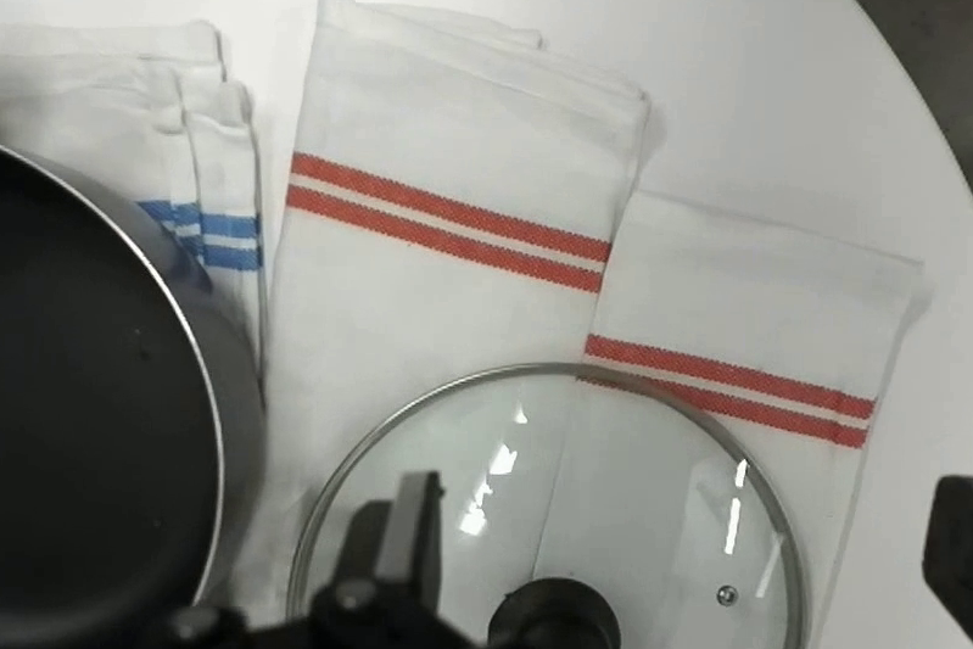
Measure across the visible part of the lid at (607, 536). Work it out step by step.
True size ≈ 22.9 cm
Opposite edges: (345, 461), (803, 592)
Size in the image = sqrt((803 - 345)^2 + (592 - 461)^2) = 476 px
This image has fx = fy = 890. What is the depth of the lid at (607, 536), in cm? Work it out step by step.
Distance = focal length * true size / size in the image = 890 * 22.9 / 476 = 42.8 cm
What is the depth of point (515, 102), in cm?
40.4
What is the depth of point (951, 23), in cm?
115.2
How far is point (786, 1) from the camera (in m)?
0.405
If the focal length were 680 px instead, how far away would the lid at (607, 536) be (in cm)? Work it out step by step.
Distance = focal length * true size / size in the image = 680 * 22.9 / 476 = 32.7 cm
